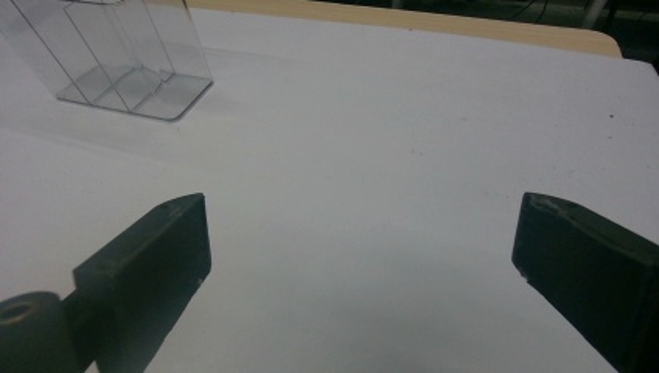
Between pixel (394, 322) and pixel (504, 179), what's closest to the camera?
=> pixel (394, 322)
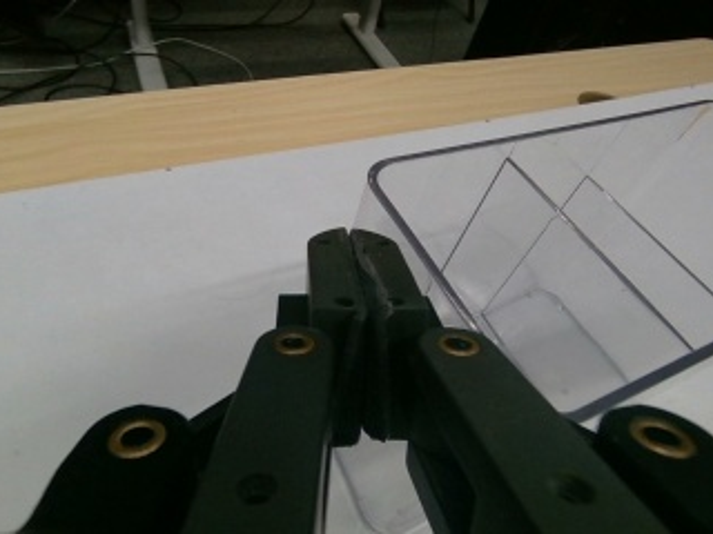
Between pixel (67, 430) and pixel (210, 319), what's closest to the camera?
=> pixel (67, 430)
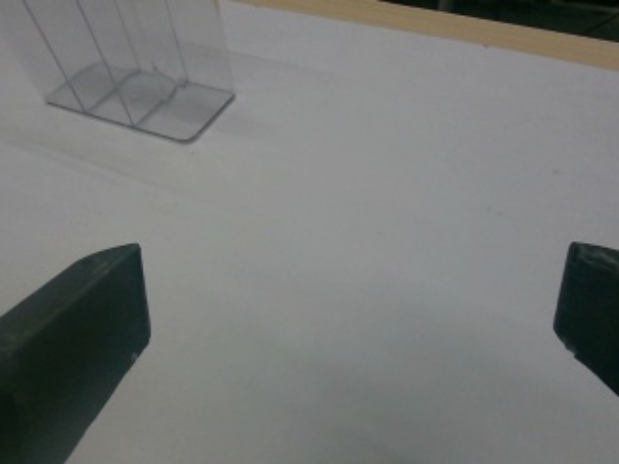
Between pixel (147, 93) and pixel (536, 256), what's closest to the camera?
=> pixel (536, 256)
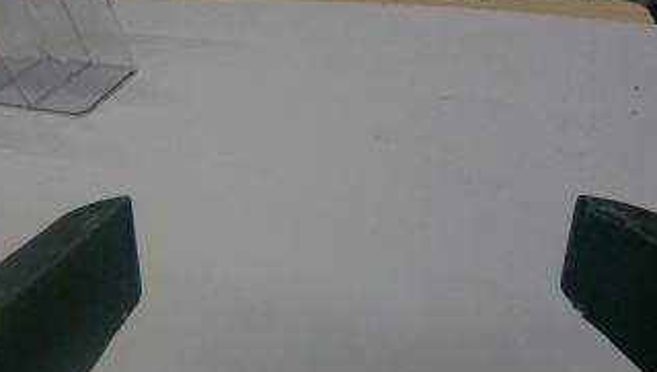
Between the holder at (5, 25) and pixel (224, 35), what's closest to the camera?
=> the holder at (5, 25)
